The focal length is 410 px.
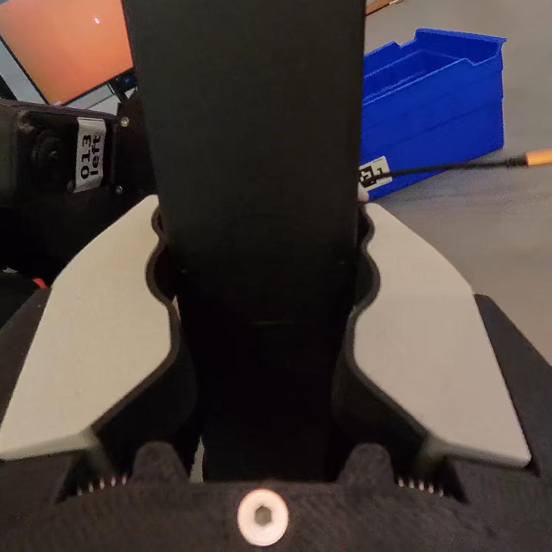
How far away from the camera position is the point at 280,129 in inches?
3.35

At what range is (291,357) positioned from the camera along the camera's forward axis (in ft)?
0.38

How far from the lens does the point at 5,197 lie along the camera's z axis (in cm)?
16.4

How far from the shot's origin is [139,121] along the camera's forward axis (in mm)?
221

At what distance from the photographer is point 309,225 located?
0.318 feet

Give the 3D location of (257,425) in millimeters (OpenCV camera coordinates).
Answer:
(-6, 43, 128)

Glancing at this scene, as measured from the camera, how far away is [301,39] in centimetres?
7.6

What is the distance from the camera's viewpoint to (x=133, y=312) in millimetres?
83

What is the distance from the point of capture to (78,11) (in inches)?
123.38

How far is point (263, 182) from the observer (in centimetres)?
9.1
